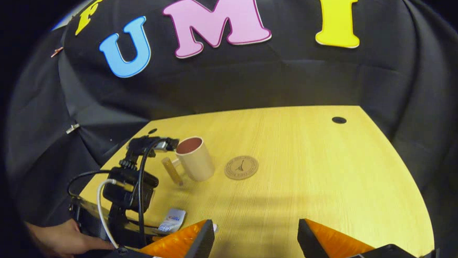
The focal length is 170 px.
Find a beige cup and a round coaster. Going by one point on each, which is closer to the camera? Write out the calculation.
Beige cup: at (192, 153), depth ~ 36.7 cm
Round coaster: at (241, 168), depth ~ 42.5 cm
Comparison: 36.7 < 42.5
Answer: beige cup
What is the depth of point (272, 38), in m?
0.45
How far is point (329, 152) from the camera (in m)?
0.41
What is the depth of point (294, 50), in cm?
47.9
